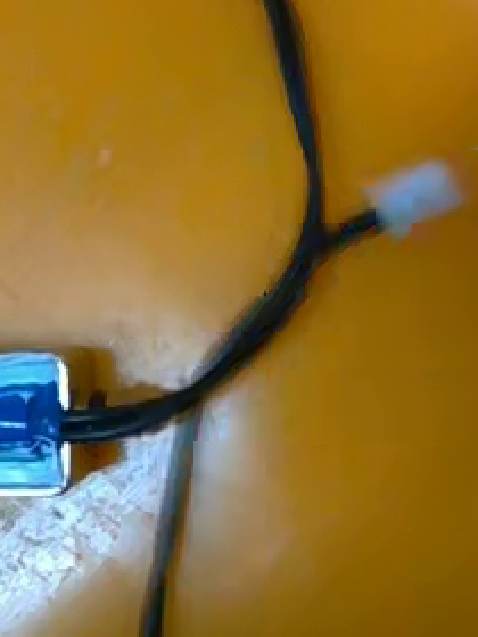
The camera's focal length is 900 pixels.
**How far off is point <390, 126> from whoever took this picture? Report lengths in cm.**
Around 11.0cm

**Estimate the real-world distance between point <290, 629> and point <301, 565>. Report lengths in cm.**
Around 0.8cm

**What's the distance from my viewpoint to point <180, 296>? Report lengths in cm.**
Around 11.0cm

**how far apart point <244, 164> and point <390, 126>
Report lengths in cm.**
Around 1.8cm

